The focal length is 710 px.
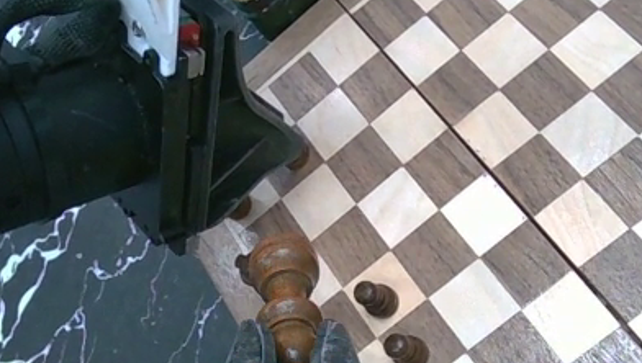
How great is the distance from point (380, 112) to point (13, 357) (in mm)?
276

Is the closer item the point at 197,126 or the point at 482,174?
the point at 197,126

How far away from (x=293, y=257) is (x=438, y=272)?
0.173 m

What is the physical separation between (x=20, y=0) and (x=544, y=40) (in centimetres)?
23.1

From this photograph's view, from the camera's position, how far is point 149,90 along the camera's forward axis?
0.249 meters

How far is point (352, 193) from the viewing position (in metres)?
0.356

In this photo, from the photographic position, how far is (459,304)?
314mm

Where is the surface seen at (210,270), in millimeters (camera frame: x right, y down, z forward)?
(-58, 48, 374)

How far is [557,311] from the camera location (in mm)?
296

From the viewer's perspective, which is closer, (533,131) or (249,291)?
(533,131)

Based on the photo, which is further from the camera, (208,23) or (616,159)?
(616,159)

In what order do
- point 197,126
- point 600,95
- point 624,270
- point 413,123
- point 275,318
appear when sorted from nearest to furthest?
point 275,318
point 197,126
point 624,270
point 600,95
point 413,123

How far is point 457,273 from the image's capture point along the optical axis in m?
0.320

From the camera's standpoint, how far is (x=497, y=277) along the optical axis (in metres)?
0.312

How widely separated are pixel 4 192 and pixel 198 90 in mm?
74

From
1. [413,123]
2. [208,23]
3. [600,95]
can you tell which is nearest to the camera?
[208,23]

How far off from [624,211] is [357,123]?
13.7cm

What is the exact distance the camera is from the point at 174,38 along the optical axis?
23.5 centimetres

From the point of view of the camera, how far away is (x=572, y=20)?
0.344 meters

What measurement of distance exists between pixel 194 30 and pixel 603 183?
0.185 m

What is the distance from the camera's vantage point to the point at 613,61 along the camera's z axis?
328mm

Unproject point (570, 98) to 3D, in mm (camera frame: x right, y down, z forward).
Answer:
(115, -38, 329)

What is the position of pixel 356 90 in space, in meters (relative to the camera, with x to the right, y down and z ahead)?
(0.019, -0.047, 0.377)
